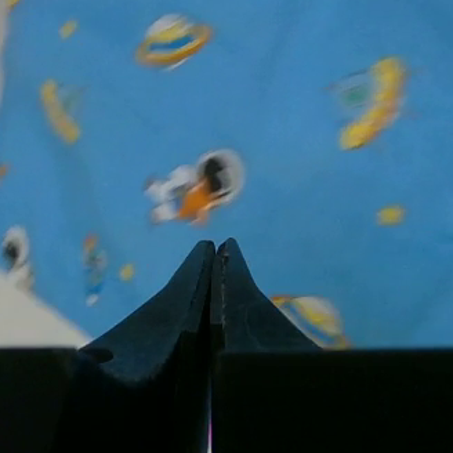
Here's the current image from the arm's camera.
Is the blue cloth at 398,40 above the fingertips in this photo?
Yes.
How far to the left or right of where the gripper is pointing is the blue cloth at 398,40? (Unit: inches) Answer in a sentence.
Relative to the jaws, the side-to-side position of the blue cloth at 398,40 is 3.9 in right.
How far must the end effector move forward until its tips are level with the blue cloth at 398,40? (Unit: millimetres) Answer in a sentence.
Along the tool axis, the blue cloth at 398,40 sits beyond the tool tip by 180 mm.
